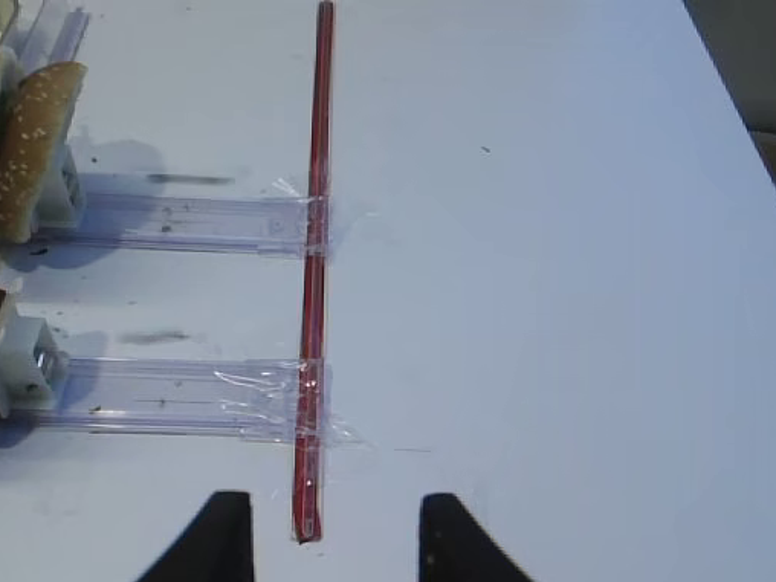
(1) Figure out whether the red strip near (310, 306) lies left or right of the hand. Reply in plain English.
Solution: Should be left.
(2) Advance the TCP 10 centimeters along its approach direction: would it remain short of the red strip near (310, 306)? (Y/N)
Solution: Y.
